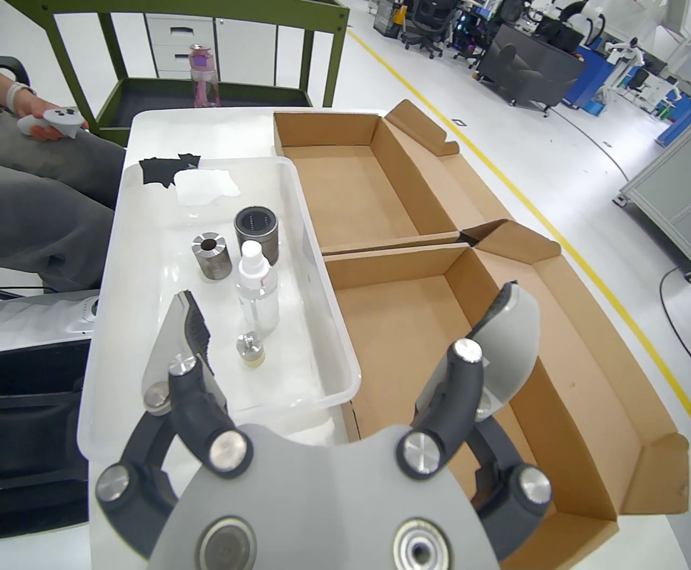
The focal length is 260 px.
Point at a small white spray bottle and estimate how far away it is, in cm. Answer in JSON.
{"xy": [256, 286], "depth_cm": 22.6}
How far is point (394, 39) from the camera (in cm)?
343.8
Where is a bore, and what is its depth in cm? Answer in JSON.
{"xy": [208, 245], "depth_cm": 31.4}
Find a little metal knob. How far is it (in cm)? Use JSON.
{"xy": [250, 347], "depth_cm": 25.2}
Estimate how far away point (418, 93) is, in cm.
242.8
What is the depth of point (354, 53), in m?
2.725
